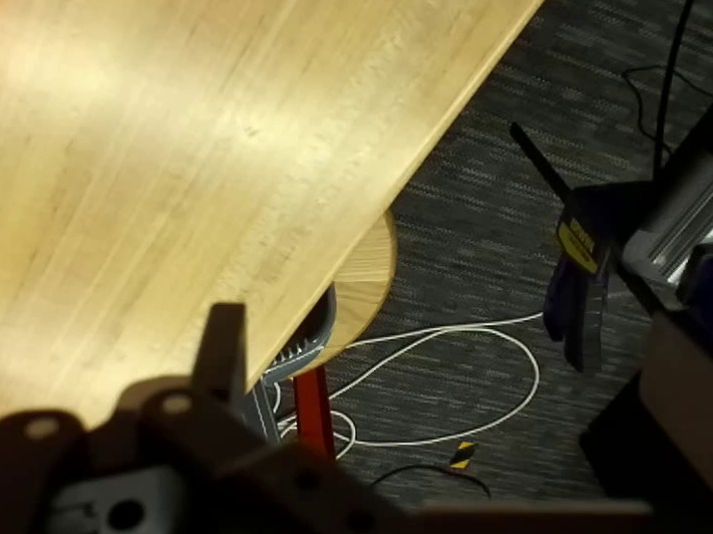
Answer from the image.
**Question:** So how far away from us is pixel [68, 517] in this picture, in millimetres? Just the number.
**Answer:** 99

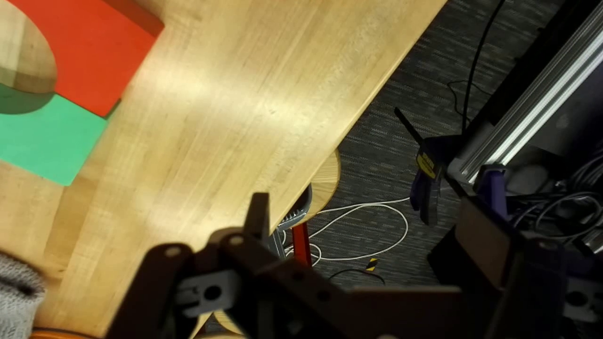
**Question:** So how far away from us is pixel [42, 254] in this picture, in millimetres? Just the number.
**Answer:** 363

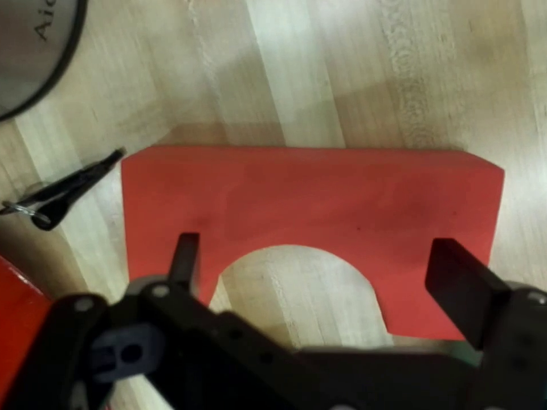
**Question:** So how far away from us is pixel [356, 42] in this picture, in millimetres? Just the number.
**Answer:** 186

